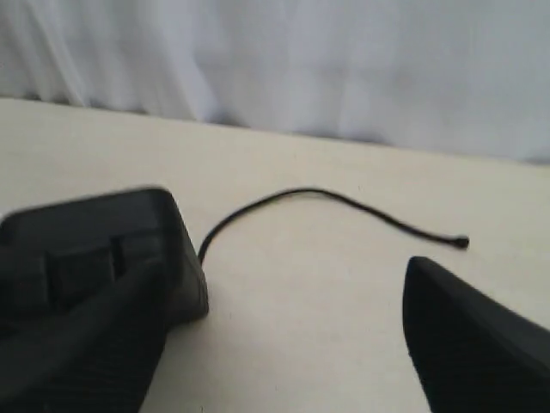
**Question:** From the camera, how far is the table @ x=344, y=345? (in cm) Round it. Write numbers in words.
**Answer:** thirty-nine centimetres

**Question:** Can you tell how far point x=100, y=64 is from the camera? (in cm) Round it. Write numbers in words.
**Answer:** sixty centimetres

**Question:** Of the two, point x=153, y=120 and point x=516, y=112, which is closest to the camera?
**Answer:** point x=516, y=112

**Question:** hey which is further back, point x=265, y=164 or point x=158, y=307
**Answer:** point x=265, y=164

